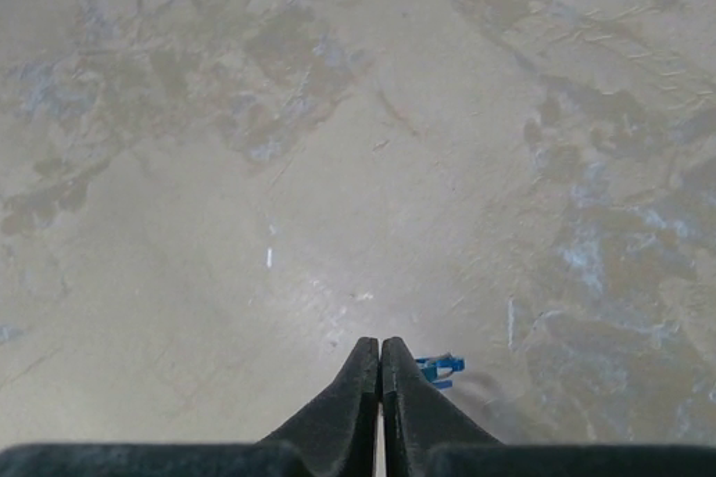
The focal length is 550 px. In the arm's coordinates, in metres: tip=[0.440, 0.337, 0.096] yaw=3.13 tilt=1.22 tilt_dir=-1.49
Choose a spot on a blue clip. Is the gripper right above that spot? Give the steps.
Blue clip: at (437, 369)
Where the gripper would land: (431, 385)
Offset right in the picture ≈ 0.003 m
Offset up in the picture ≈ 0.005 m
Picture right, in the arm's axes = (cos(yaw), sin(yaw)) = (cos(3.13), sin(3.13)) = (-1.000, 0.012)
Picture up, in the arm's axes = (-sin(yaw), cos(yaw)) = (-0.012, -1.000)
Move = offset right * picture right + offset up * picture up = 0.003 * (-1.000, 0.012) + 0.005 * (-0.012, -1.000) = (-0.003, -0.005) m
Goal = tip + move = (0.440, 0.337) + (-0.003, -0.005) = (0.437, 0.332) m
Distance to move = sqrt((-0.003)^2 + (-0.005)^2) = 0.006 m
Lined up (within 0.02 m)? 0.006 < 0.02, so yes
